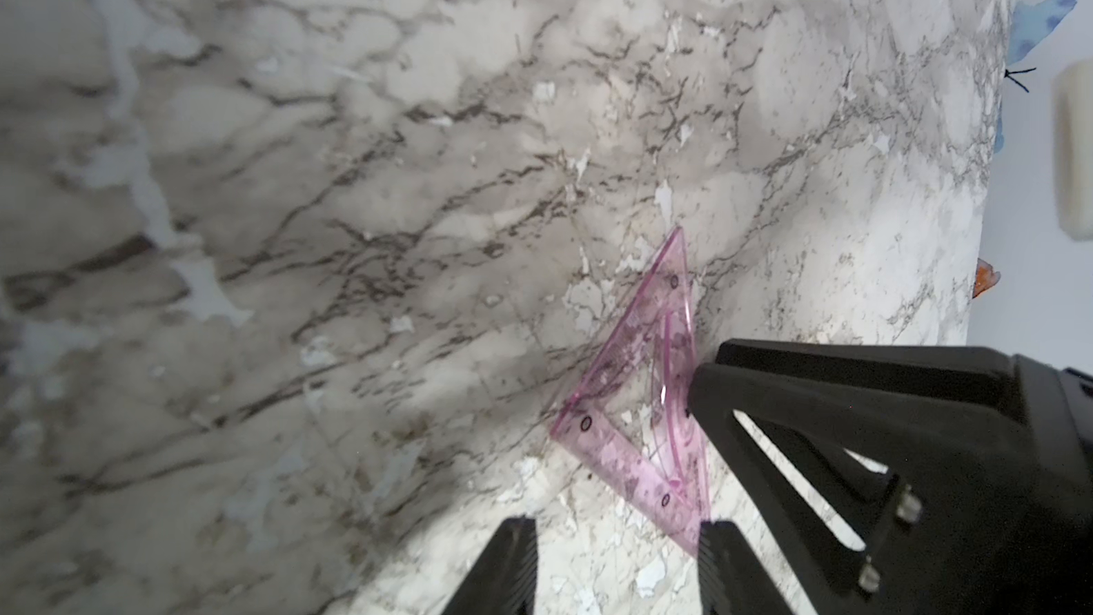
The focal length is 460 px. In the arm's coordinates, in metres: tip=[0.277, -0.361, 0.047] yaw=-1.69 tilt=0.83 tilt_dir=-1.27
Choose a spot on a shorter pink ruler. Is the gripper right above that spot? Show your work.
Shorter pink ruler: at (631, 388)
Going straight down, the gripper lands at: (525, 475)
Offset right in the image ~ 0.037 m
Offset up in the image ~ 0.011 m
Image right, in the arm's axes = (cos(yaw), sin(yaw)) = (cos(-1.69), sin(-1.69)) = (-0.119, -0.993)
Image up, in the arm's axes = (-sin(yaw), cos(yaw)) = (0.993, -0.119)
Move = offset right * image right + offset up * image up = 0.037 * (-0.119, -0.993) + 0.011 * (0.993, -0.119) = (0.007, -0.038) m
Goal = tip + move = (0.277, -0.361) + (0.007, -0.038) = (0.284, -0.399) m
Length of the move = sqrt(0.007**2 + (-0.038)**2) = 0.039 m
Lined up (within 0.02 m)? 0.039 >= 0.02, so no
